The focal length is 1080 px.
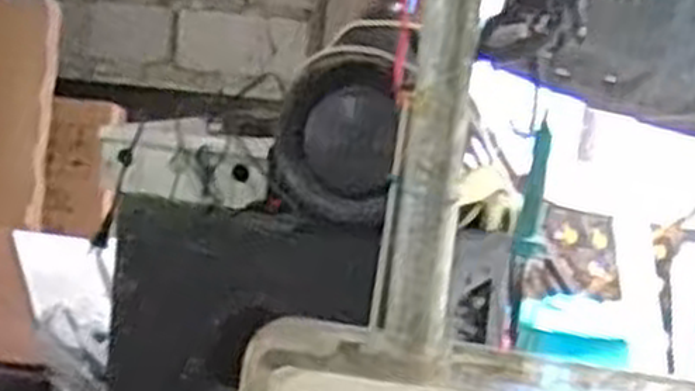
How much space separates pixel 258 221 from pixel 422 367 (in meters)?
0.363

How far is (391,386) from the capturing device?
0.864 metres

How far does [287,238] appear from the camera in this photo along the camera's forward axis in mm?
1166

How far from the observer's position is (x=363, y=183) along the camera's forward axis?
1.077m

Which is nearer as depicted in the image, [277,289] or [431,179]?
[431,179]

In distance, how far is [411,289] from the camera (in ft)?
2.929

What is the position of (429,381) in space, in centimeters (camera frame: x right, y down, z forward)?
(6.5, 14.7, 86.4)

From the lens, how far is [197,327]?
119.8 cm

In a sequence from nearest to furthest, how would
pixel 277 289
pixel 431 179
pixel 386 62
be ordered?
pixel 431 179 → pixel 386 62 → pixel 277 289

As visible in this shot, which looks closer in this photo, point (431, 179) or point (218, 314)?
point (431, 179)

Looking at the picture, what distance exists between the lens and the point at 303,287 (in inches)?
46.01

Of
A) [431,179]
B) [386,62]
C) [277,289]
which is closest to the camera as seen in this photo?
[431,179]

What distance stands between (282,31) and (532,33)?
210.5 cm

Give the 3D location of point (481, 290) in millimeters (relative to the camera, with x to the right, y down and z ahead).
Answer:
(159, 113, 1302)

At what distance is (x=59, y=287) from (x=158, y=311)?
0.702 meters

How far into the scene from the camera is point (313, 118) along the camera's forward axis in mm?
1095

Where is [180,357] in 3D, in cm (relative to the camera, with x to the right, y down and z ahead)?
(-18.8, 18.3, 120.6)

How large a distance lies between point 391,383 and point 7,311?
106.4 centimetres

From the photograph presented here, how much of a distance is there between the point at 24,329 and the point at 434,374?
41.40 inches

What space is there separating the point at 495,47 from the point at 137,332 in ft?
1.811

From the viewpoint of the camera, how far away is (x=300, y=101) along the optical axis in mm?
1099

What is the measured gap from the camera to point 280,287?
1.176 m

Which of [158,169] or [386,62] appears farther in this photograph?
[158,169]
